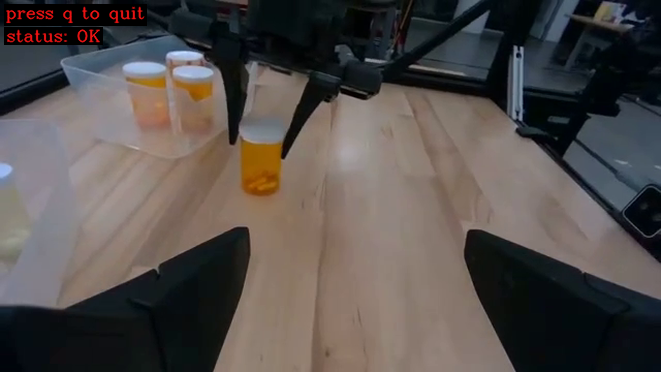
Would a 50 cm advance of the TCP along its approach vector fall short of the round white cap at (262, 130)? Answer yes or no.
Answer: no
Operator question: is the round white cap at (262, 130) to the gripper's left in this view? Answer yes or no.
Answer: yes
